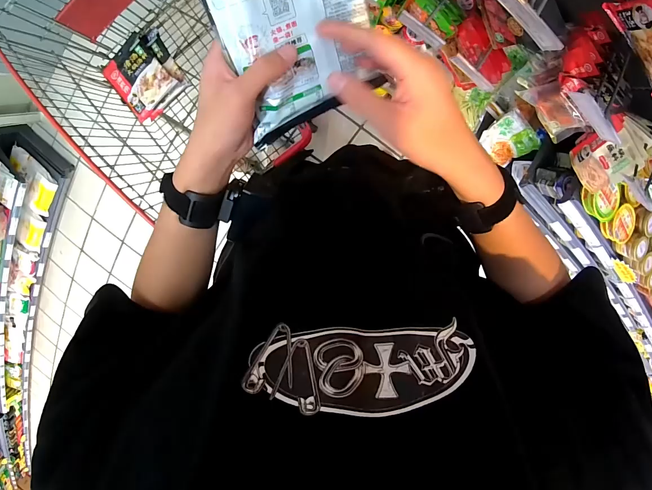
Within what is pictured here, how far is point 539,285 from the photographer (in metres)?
0.297

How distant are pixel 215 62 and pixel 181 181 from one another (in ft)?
0.348

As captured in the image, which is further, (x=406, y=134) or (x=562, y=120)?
(x=562, y=120)

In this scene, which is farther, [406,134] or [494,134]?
[494,134]

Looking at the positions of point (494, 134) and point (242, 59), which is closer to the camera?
point (242, 59)

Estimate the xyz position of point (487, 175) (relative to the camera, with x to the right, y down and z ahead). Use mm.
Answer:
(126, -53, 248)

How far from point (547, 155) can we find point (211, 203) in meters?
0.894

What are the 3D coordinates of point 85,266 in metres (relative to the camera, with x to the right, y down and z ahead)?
(-1.244, 0.121, 1.490)

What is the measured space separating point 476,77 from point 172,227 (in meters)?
0.604

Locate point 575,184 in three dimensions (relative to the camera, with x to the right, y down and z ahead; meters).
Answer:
(0.573, -0.132, 0.641)

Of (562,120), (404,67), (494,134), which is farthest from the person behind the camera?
(494,134)

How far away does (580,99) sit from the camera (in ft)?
1.119

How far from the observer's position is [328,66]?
0.269 m

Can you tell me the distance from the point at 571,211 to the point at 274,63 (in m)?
0.758

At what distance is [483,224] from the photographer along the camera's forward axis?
0.892 ft

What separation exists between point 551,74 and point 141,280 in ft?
2.176

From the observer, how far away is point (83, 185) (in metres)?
1.337

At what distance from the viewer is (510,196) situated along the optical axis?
25.5cm

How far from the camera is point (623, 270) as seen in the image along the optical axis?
698 millimetres

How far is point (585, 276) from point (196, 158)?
0.380 m

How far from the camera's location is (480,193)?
253 mm

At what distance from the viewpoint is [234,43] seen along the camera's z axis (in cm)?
22.8

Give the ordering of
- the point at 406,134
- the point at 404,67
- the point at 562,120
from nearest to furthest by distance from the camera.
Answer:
the point at 404,67 < the point at 406,134 < the point at 562,120
